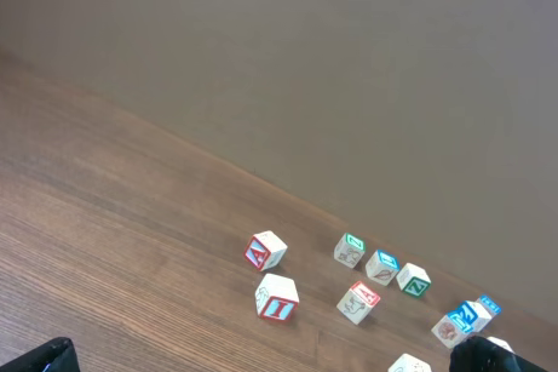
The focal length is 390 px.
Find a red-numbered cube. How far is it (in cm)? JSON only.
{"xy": [275, 292], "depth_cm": 35.5}
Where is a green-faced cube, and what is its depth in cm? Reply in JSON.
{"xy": [414, 282], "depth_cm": 52.7}
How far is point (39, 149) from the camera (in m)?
0.423
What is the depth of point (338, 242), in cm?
56.6
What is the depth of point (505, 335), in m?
0.564
